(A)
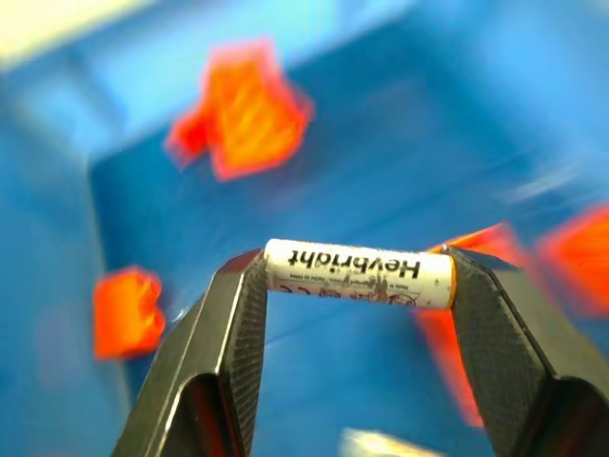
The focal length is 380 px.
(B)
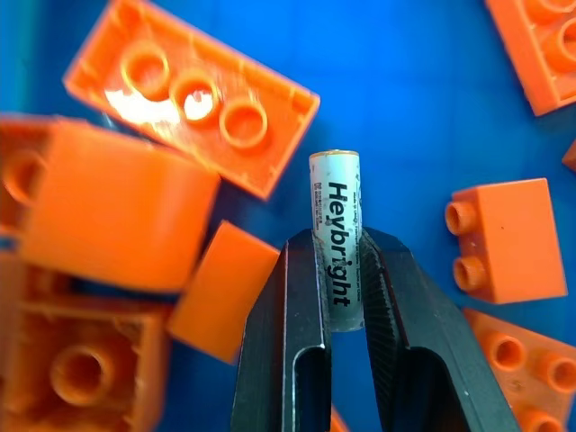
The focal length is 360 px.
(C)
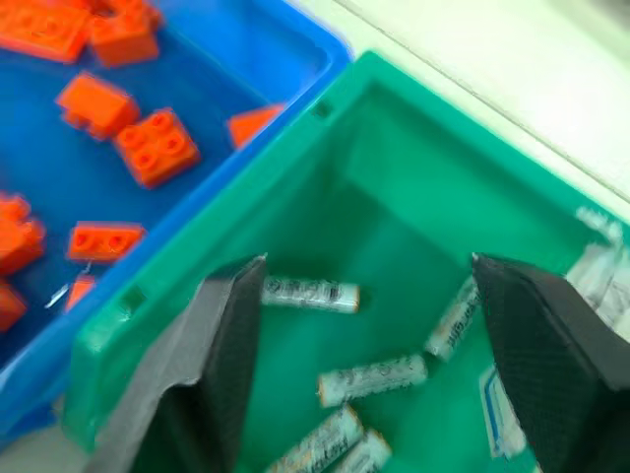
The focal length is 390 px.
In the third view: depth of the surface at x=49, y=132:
0.199 meters
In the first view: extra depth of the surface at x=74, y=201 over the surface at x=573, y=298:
0.059 meters
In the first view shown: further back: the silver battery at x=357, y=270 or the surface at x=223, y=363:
the silver battery at x=357, y=270
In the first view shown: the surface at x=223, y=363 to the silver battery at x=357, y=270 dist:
0.044 meters
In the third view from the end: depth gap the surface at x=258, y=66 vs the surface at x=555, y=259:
0.050 meters
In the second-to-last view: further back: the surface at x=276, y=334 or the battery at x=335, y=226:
the battery at x=335, y=226
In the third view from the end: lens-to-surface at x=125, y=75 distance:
0.198 meters
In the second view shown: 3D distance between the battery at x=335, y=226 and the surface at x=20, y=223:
0.077 meters
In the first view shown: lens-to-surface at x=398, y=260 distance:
0.093 meters
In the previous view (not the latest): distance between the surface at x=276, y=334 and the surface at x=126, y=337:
0.044 meters
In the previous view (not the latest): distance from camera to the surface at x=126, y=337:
0.085 meters
